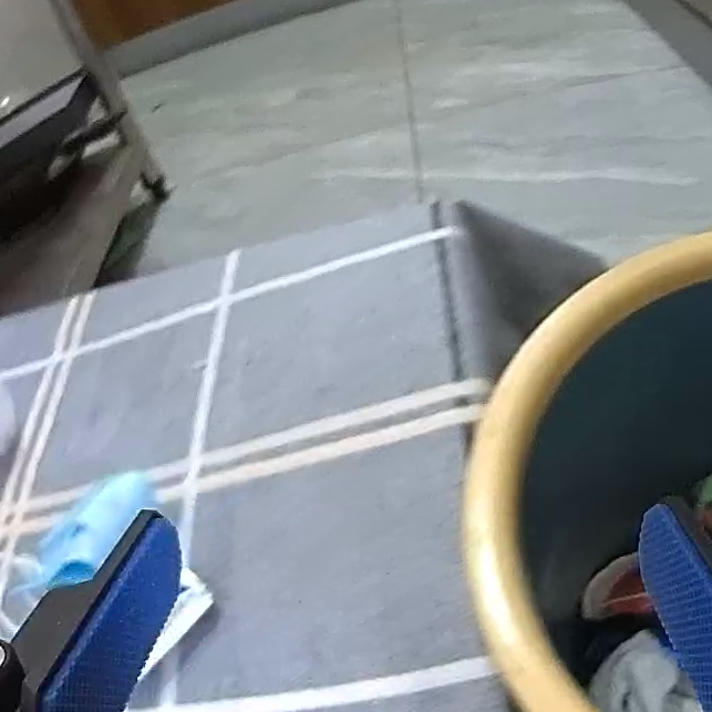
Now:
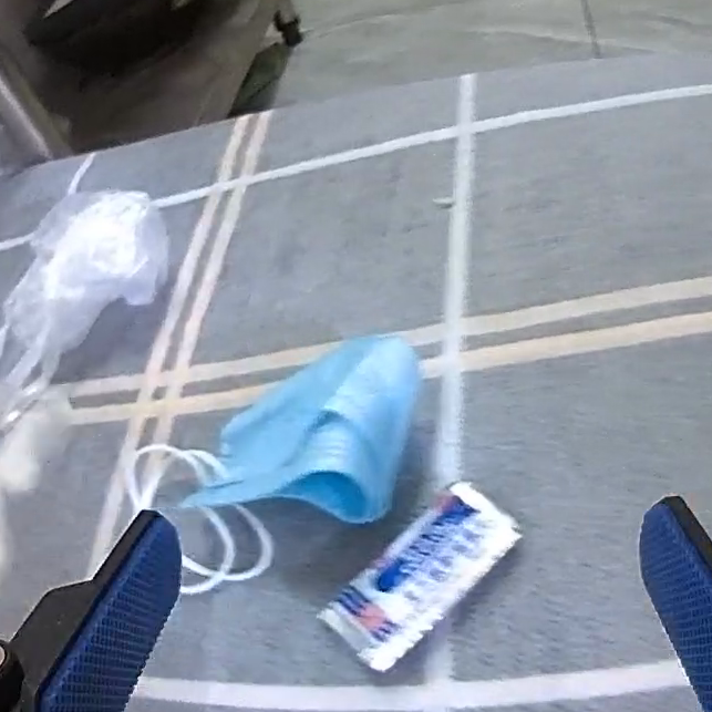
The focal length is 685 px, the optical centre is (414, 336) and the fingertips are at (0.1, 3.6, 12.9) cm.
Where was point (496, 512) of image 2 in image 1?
[201, 588]
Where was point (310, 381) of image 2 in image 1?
[82, 506]
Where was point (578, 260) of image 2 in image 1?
[284, 401]
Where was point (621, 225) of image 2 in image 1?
[321, 370]
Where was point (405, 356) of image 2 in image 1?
[138, 483]
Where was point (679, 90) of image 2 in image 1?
[389, 246]
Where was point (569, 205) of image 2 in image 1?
[287, 358]
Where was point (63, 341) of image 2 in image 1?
out of view
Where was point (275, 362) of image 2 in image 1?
[81, 493]
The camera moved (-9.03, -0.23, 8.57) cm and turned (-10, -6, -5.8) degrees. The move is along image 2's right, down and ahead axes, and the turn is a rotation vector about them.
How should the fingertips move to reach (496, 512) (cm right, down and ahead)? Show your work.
In image 1: (201, 588)
Lens distortion: too large to triangulate
Depth by eye ≈ 19.1 cm
Right of the camera = (x - centre x) * depth / focal length = (496 - 414) * 19.1 / 685 = 2.3 cm
Down from the camera = (y - centre y) * depth / focal length = (512 - 336) * 19.1 / 685 = 4.9 cm
Offset = (right, down, depth) - fingertips = (2.3, 4.9, 19.1) - (0.1, 3.6, 12.9) = (2.2, 1.3, 6.2) cm
Would closing now pinch that exact spot? no
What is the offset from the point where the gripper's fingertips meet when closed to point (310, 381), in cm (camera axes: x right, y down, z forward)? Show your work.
In image 1: (82, 506)
Lens distortion: too large to triangulate
Depth by eye ≈ 21.2 cm
Right of the camera = (x - centre x) * depth / focal length = (310 - 414) * 21.2 / 685 = -3.2 cm
Down from the camera = (y - centre y) * depth / focal length = (381 - 336) * 21.2 / 685 = 1.4 cm
Offset = (right, down, depth) - fingertips = (-3.2, 1.4, 21.2) - (0.1, 3.6, 12.9) = (-3.3, -2.2, 8.3) cm
Would closing now pinch that exact spot? no
